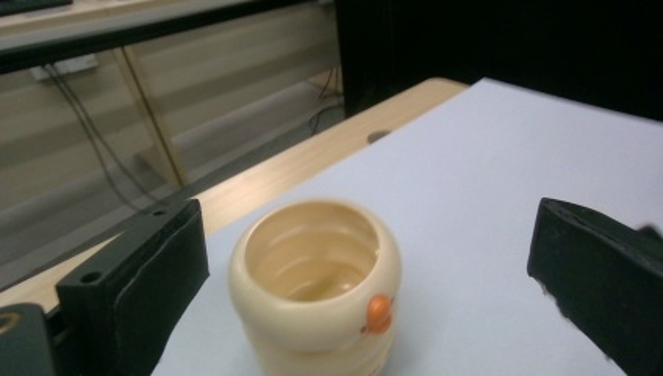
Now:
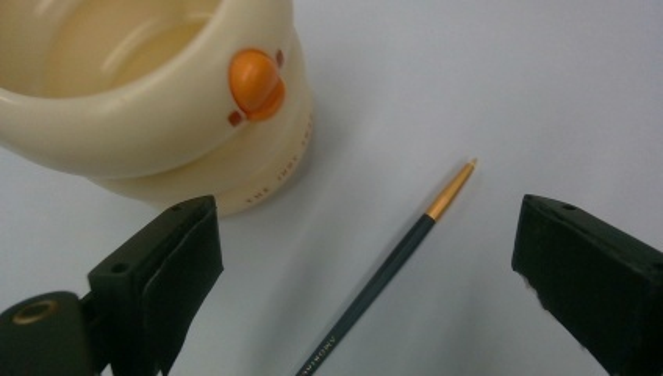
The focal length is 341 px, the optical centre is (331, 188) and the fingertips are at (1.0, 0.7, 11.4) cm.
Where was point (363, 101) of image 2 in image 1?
[435, 336]
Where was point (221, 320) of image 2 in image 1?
out of view
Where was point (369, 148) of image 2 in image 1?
out of view
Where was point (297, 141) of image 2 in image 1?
[385, 355]
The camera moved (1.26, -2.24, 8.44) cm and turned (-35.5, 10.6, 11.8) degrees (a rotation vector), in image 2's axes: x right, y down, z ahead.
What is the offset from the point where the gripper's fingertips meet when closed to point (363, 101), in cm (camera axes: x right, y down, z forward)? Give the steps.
Same point in image 1: (435, 336)
Lens distortion: small
Corrected for the turn = (435, 336) rotated by (35.5, -10.6, -11.8) degrees = (369, 99)
Shift in x = 369 - 363 = 6 px, too small to triangulate
Estimated depth ~ 18.8 cm
Right of the camera = (x - centre x) * depth / focal length = (363 - 331) * 18.8 / 341 = 1.8 cm
Down from the camera = (y - centre y) * depth / focal length = (101 - 188) * 18.8 / 341 = -4.8 cm
From the fingertips = (right, down, depth) - fingertips = (1.8, -4.8, 18.8) - (1.0, 0.7, 11.4) = (0.8, -5.5, 7.4) cm
Would closing now pinch that exact spot? no
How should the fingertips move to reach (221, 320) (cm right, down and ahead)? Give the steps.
Same point in image 1: out of view, so can't triangulate
Estimated depth ~ 16.0 cm
Right of the camera = (x - centre x) * depth / focal length = (221 - 331) * 16.0 / 341 = -5.2 cm
Down from the camera = (y - centre y) * depth / focal length = (320 - 188) * 16.0 / 341 = 6.2 cm
From the fingertips = (right, down, depth) - fingertips = (-5.2, 6.2, 16.0) - (1.0, 0.7, 11.4) = (-6.2, 5.5, 4.6) cm
Would closing now pinch that exact spot? no
